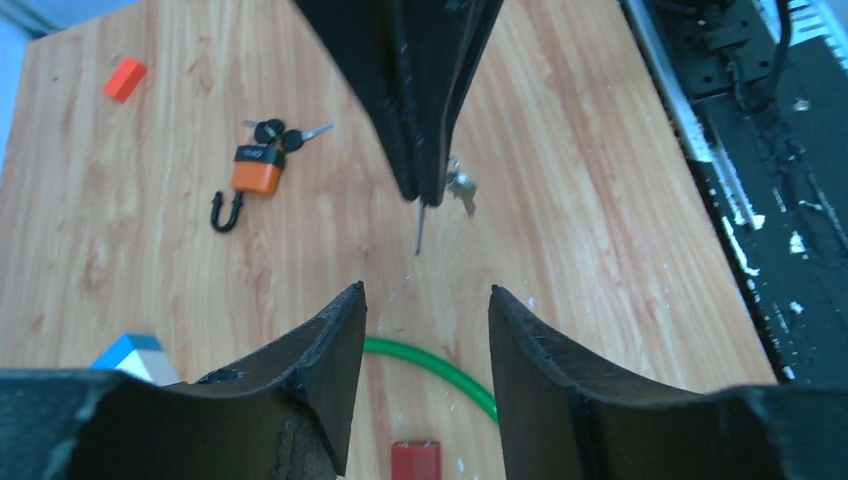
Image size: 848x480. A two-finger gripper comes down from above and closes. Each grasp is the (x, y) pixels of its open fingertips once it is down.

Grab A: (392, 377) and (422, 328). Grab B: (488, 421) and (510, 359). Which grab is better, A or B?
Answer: A

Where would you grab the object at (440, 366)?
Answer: [[424, 384], [442, 342]]

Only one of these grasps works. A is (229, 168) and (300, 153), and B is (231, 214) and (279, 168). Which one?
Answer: A

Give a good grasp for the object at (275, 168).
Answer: [[227, 181], [287, 188]]

